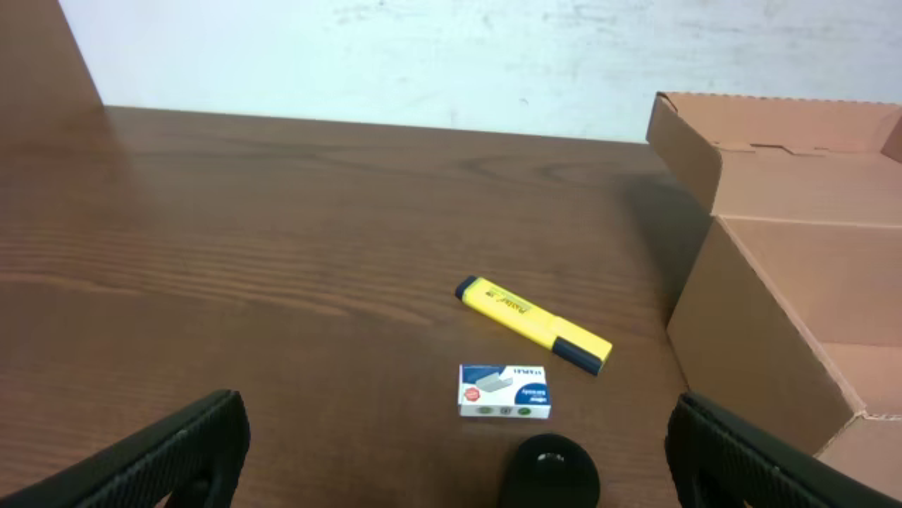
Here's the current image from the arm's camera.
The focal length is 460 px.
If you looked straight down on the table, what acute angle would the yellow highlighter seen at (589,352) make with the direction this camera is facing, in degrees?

54

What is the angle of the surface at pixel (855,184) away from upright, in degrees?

87

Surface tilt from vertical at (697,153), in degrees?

4

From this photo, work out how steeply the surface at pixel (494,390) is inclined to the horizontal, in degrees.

1

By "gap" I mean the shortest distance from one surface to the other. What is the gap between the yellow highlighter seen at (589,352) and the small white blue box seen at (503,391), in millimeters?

26

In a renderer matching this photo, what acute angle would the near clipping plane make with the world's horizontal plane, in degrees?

52

